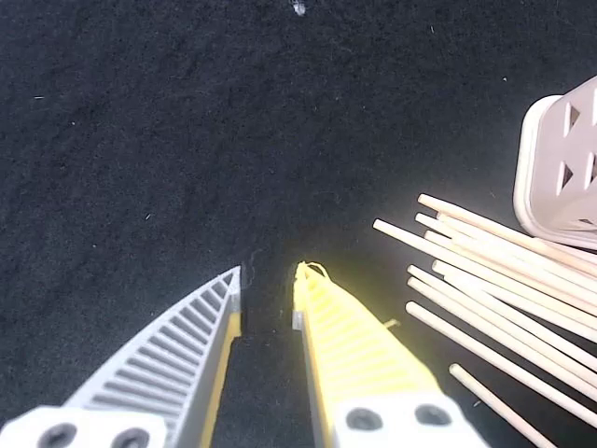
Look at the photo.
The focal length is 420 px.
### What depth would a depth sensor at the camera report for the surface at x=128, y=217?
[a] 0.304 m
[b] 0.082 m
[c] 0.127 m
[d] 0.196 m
d

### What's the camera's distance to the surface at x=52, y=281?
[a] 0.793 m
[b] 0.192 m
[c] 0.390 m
b

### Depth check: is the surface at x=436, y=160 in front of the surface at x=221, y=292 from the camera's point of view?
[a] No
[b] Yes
a

